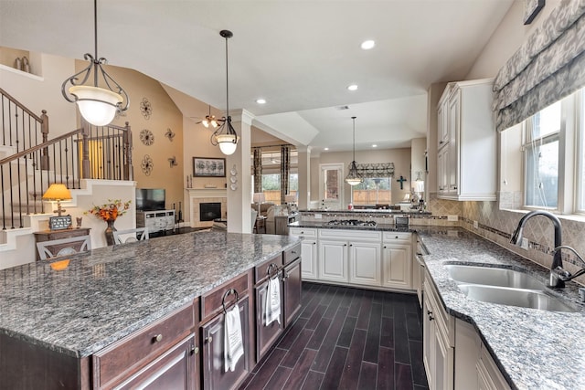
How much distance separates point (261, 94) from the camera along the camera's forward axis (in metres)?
3.68

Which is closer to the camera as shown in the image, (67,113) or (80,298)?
(80,298)

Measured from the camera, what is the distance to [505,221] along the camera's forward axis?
2.15 metres

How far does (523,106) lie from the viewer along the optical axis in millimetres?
1674

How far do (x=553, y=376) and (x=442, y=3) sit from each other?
2.36 metres

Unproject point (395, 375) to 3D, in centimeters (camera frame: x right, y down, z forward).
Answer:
(80, 142, 195)

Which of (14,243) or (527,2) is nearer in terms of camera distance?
(527,2)

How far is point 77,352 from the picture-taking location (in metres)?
0.79

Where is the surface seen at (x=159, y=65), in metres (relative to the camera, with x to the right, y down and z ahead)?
(-1.53, -1.49, 2.86)

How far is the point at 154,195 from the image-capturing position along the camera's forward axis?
8.22 metres

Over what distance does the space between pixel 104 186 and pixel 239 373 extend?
430 centimetres

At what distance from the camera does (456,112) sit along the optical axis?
91.8 inches

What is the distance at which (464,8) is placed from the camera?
1.97 metres

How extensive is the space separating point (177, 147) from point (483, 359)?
34.0ft

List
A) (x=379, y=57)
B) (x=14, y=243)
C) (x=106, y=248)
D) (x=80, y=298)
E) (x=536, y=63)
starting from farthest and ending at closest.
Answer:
1. (x=14, y=243)
2. (x=379, y=57)
3. (x=106, y=248)
4. (x=536, y=63)
5. (x=80, y=298)

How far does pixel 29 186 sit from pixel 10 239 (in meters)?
1.40

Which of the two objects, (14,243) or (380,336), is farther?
(14,243)

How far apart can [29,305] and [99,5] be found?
2176mm

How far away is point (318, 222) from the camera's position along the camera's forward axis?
14.0 feet

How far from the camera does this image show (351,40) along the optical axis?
7.86 ft

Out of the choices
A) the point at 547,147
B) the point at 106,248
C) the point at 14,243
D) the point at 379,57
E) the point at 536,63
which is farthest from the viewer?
the point at 14,243

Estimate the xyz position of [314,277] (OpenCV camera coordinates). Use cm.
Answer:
(34, 126, 382)

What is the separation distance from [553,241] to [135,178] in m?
9.48
